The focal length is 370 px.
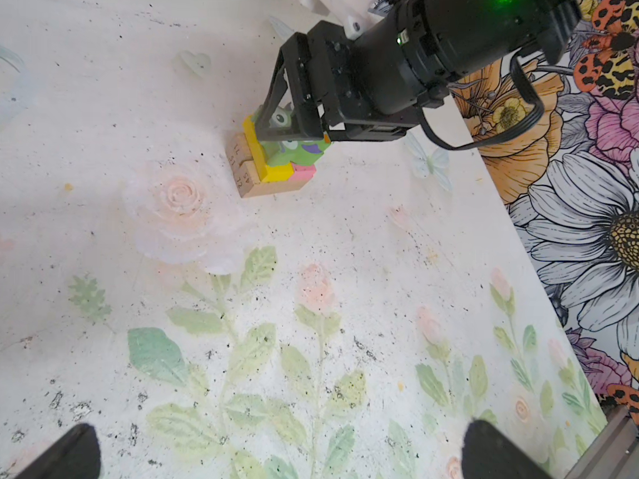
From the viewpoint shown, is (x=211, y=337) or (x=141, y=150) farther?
(x=141, y=150)

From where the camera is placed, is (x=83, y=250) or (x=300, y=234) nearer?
(x=83, y=250)

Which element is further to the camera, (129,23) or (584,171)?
(584,171)

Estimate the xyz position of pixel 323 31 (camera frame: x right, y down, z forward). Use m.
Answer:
(0.002, -0.130, 0.249)

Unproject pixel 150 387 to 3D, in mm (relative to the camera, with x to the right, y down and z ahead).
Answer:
(-120, 98, 256)

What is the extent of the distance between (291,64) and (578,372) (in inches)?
24.27

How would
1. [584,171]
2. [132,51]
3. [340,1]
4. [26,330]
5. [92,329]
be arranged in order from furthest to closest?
[584,171] → [132,51] → [340,1] → [92,329] → [26,330]

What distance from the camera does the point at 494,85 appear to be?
0.753 m

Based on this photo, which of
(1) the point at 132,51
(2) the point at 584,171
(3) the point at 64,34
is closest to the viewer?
(3) the point at 64,34

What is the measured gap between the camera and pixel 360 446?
34.0 centimetres

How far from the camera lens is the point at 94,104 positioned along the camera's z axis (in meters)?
0.305

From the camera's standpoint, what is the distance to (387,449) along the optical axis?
0.355m

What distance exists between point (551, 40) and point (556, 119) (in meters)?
0.563

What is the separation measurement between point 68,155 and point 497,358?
0.520m

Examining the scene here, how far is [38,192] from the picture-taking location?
0.840ft

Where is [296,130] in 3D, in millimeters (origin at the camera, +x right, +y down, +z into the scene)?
(-20, -82, 298)

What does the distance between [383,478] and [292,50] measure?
340 millimetres

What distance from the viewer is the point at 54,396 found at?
22.2 centimetres

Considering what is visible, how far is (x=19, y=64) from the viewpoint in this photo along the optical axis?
0.280 metres

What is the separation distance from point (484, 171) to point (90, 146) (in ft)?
2.022

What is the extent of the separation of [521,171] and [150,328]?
70.1 cm

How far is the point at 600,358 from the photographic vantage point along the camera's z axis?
26.60 inches

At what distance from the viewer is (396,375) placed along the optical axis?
0.394m
